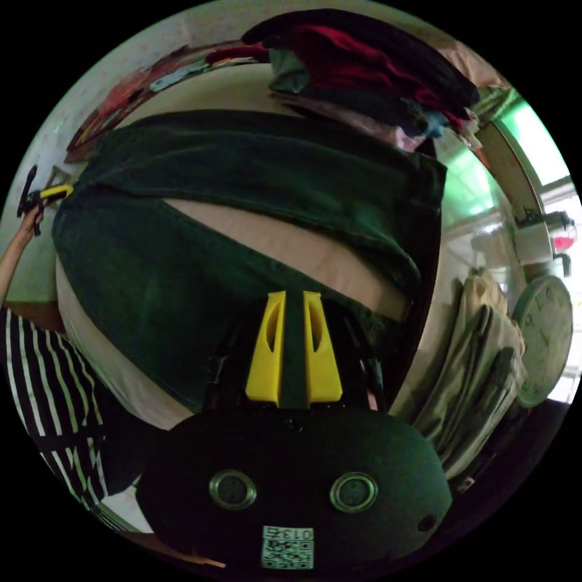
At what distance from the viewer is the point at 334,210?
0.233 meters

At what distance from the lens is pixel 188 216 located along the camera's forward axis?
0.232 m

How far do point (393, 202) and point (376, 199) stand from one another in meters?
0.035

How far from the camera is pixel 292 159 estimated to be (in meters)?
0.225

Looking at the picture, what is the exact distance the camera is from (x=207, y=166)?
223 mm

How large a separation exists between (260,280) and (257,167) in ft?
0.614

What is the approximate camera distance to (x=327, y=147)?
8.70 inches

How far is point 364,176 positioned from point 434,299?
225 millimetres

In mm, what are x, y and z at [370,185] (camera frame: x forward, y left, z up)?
(231, -131, 181)

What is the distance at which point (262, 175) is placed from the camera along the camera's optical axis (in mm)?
227

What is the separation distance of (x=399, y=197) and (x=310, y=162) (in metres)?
0.166

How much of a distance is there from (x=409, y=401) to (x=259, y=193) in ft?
1.301

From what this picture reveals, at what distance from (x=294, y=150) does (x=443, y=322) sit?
1.200ft

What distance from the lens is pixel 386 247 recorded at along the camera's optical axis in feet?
0.733

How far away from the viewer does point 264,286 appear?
0.233m

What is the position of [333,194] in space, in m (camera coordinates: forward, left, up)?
(0.232, -0.064, 0.154)

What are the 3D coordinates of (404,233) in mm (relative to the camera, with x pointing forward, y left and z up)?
(241, -192, 104)

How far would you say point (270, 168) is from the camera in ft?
0.743
